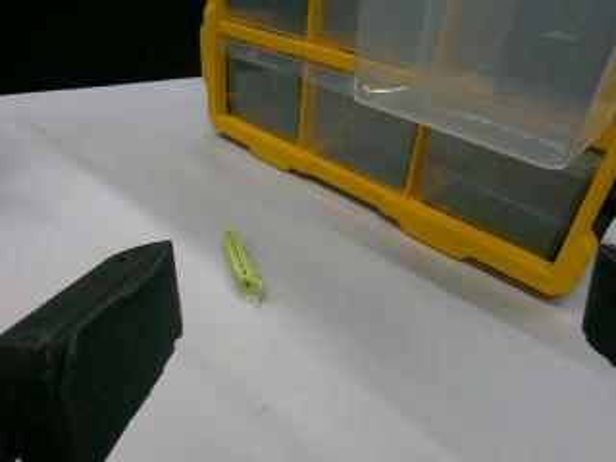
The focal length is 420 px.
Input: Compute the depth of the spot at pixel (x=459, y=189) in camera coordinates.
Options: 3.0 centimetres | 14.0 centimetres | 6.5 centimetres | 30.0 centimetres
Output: 30.0 centimetres
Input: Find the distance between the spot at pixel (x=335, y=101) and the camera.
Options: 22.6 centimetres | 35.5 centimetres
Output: 35.5 centimetres
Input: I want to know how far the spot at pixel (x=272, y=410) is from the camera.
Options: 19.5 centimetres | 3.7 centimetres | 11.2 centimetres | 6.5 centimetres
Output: 19.5 centimetres
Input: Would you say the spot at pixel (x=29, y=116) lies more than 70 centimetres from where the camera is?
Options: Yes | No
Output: No
